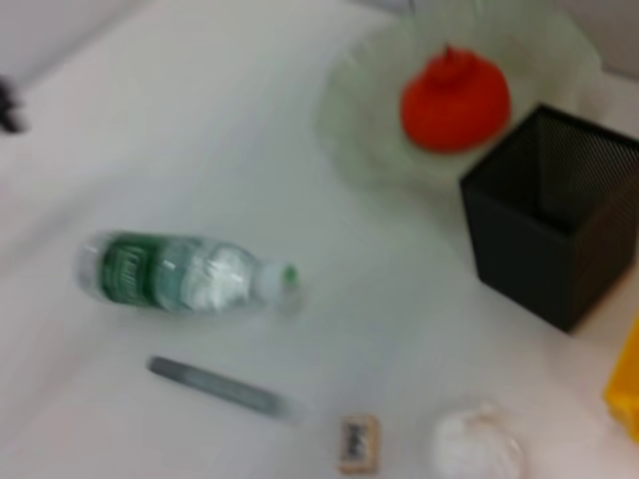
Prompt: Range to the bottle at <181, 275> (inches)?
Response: 17.0 inches

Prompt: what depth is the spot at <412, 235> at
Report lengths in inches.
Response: 17.7 inches

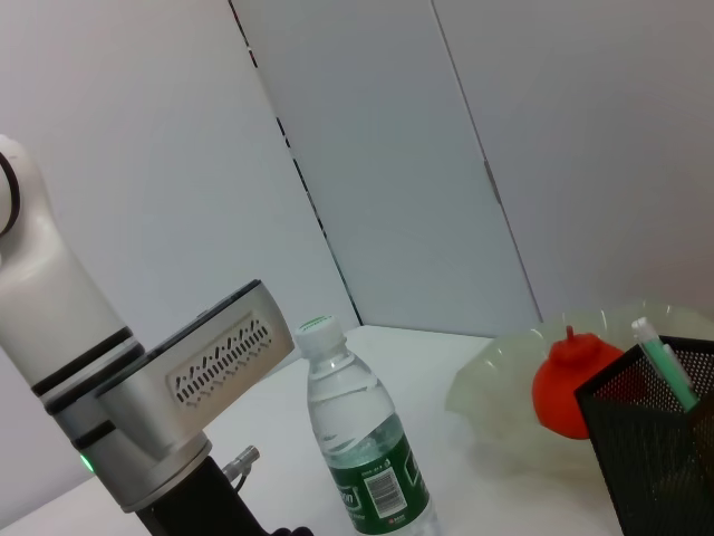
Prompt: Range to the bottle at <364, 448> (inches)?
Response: 18.1 inches

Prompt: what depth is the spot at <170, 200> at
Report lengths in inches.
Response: 37.0 inches

